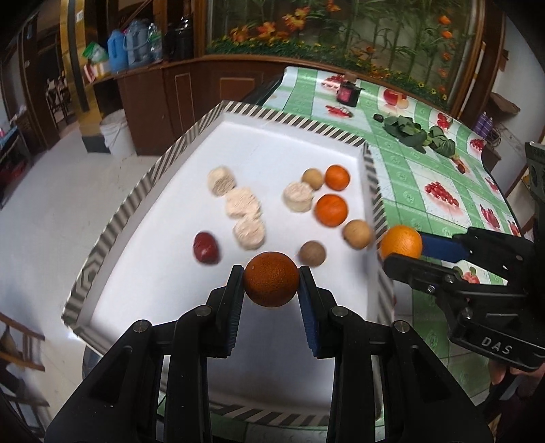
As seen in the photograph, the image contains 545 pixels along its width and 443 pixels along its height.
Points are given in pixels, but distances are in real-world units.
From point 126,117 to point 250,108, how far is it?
1511 mm

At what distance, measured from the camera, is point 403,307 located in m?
0.162

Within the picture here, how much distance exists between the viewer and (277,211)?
0.210 m

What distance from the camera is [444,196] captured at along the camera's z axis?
0.923 feet

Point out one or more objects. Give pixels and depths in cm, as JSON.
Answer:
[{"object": "dark jar", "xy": [348, 93], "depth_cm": 43.9}, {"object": "red fruit", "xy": [205, 248], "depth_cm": 15.5}, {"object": "white bucket", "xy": [116, 133], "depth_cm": 124.9}, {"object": "white tray", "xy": [279, 136], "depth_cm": 29.7}]

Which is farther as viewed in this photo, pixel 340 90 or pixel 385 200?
pixel 340 90

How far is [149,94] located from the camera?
40.71 inches

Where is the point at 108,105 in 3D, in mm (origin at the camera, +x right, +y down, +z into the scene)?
(-1423, -1029, 1214)

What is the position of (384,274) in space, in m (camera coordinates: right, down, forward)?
(0.094, 0.043, 0.152)

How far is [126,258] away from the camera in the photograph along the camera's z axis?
152 millimetres

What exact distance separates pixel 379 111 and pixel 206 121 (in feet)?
1.689

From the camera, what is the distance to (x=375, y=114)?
429 millimetres

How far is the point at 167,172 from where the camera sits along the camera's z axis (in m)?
0.199

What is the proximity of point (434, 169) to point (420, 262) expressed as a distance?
0.366m

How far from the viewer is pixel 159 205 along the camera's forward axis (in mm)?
190

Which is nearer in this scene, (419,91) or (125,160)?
(419,91)

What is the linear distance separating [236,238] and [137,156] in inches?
69.82

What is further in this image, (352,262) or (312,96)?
(312,96)
